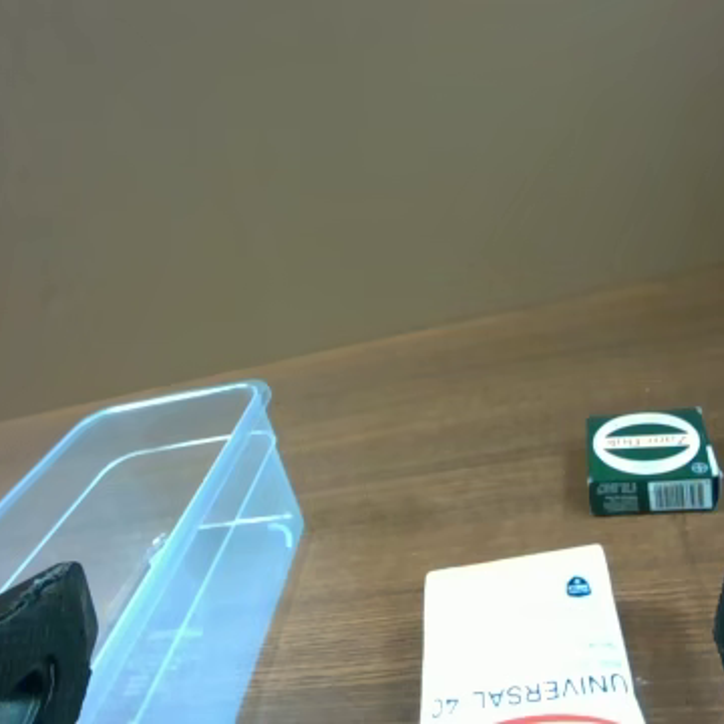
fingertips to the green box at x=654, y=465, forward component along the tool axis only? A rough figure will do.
0.22 meters

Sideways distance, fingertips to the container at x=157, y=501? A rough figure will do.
left 0.17 meters

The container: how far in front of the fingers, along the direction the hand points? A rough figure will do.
0.27 meters

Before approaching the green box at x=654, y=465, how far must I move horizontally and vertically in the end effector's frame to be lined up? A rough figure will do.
right 0.12 meters, down 0.12 meters

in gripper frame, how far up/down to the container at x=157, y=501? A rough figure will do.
down 0.19 meters

